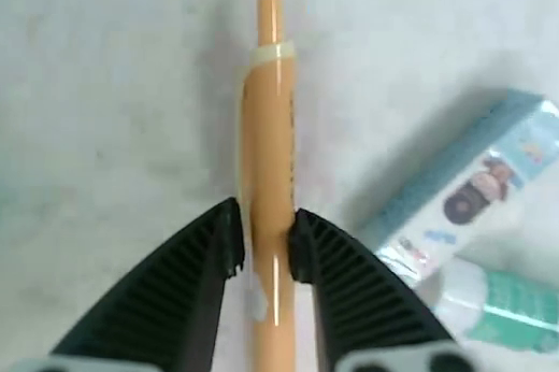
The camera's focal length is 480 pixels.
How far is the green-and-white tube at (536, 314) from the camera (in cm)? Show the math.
True size ≈ 1.8 cm
Opposite edges: (527, 351), (544, 284)
Size in pixels = sqrt((544 - 527)^2 + (351 - 284)^2) = 69 px
Depth = focal length * true size / size in pixels = 480 * 1.8 / 69 = 12.5 cm
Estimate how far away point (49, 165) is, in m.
0.140
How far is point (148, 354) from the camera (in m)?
0.083
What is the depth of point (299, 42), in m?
0.133
